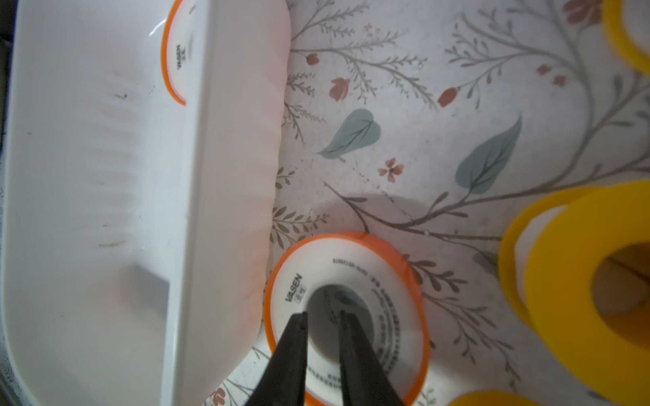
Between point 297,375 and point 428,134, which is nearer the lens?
Point 297,375.
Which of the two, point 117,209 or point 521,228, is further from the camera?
Point 117,209.
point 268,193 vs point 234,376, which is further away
Point 234,376.
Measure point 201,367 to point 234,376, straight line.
0.081 m.
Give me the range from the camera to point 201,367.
0.086 m.
